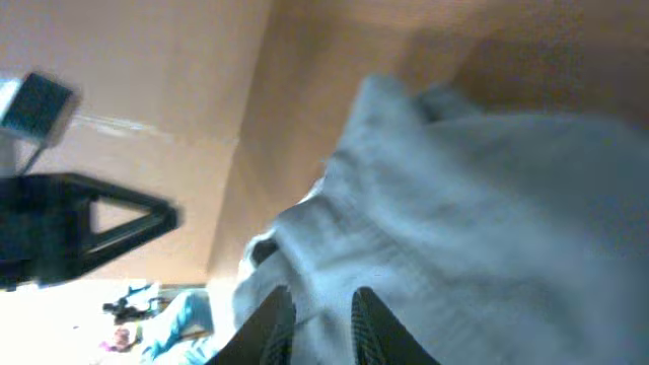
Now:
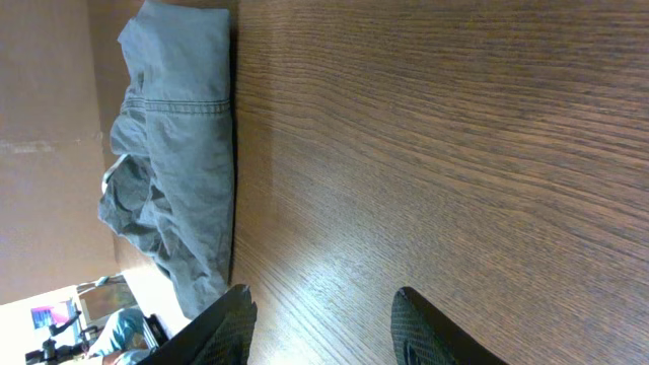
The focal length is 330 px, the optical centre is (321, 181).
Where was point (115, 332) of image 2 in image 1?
[178, 314]
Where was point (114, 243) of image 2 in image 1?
[211, 254]
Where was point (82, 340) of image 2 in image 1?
[148, 307]
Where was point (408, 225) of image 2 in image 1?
out of view
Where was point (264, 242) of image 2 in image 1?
out of view
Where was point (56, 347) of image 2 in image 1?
[126, 306]
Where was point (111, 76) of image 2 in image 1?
[273, 86]
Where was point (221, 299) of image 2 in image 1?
on the gripper
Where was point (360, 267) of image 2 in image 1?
out of view
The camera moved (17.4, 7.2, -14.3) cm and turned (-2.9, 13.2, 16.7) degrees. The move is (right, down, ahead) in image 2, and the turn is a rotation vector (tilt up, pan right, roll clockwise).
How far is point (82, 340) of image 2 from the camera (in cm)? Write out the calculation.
In image 1: (148, 307)
Lens distortion: small
Without the rotation = (148, 307) rotated by (2.9, -13.2, -16.7) degrees = (93, 367)
Shift in y = 367 − 340 = 27 px
Pixels from centre = 367 − 181 = 186 px
Depth = (focal length × move down − pixels from centre × move ahead) ÷ shift = (330 × 7.2 − 186 × (-14.3)) ÷ 27 = (2376 − (-2659.8)) ÷ 27 = 5035.8 ÷ 27 = 186.5 cm
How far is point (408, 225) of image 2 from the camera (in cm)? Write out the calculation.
In image 1: out of view, so can't triangulate
Depth ≈ 19.6 cm
